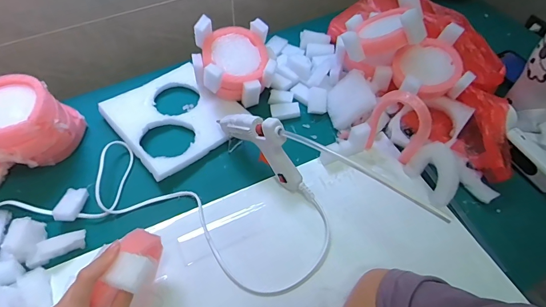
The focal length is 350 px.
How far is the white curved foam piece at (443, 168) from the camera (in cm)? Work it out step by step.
Opposite edges: (418, 150), (455, 193)
Physical size ≈ 7.9 cm
Apparent size = √((455 - 418)² + (193 - 150)²) = 57 px
Distance from the camera = focal length · physical size / apparent size = 350 · 7.9 / 57 = 48.5 cm
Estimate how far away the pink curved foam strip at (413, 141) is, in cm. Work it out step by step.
Opposite edges: (423, 101), (399, 161)
Physical size ≈ 8.8 cm
Apparent size = √((423 - 399)² + (161 - 101)²) = 65 px
Distance from the camera = focal length · physical size / apparent size = 350 · 8.8 / 65 = 47.4 cm
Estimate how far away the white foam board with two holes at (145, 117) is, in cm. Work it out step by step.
Opposite edges: (142, 163), (236, 101)
Physical size ≈ 18.1 cm
Apparent size = √((236 - 142)² + (163 - 101)²) = 113 px
Distance from the camera = focal length · physical size / apparent size = 350 · 18.1 / 113 = 56.1 cm
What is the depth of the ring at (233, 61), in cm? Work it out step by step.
Opposite edges: (251, 21), (251, 106)
Physical size ≈ 13.7 cm
Apparent size = 106 - 21 = 85 px
Distance from the camera = focal length · physical size / apparent size = 350 · 13.7 / 85 = 56.4 cm
